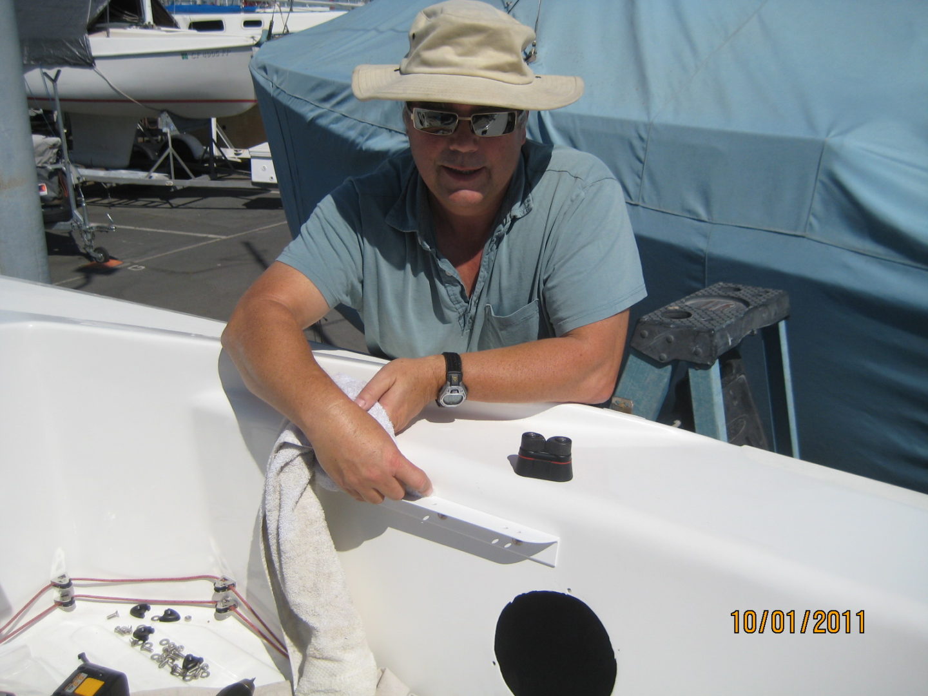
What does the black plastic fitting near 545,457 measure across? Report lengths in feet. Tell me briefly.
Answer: roughly 0.2 ft
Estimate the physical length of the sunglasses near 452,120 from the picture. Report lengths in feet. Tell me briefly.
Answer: close to 0.4 ft
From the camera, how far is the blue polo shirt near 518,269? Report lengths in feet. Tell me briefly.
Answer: About 4.6 ft.
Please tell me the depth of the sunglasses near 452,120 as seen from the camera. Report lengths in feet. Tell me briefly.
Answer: I'd say 4.4 ft.
